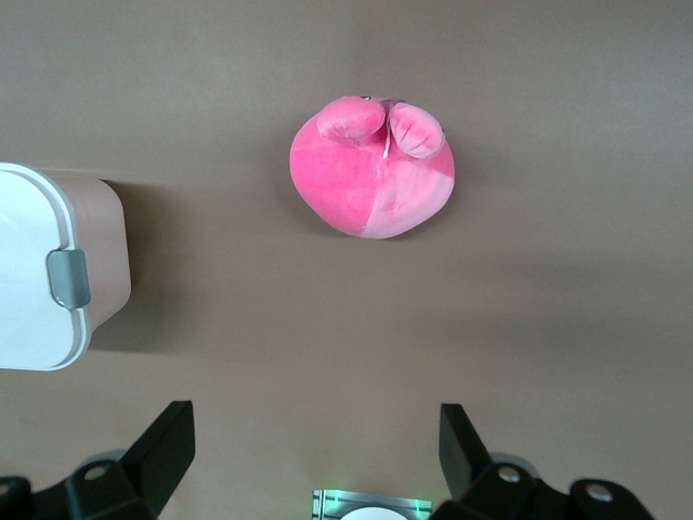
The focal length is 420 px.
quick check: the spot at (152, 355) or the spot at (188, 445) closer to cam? The spot at (188, 445).
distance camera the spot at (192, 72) Roughly 529 mm.
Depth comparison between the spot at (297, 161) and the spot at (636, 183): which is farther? The spot at (636, 183).
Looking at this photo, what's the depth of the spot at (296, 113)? Roughly 533 mm.
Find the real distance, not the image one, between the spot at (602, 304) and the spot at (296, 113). Roughly 486 mm.
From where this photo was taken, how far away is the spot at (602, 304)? Roughly 571 mm.
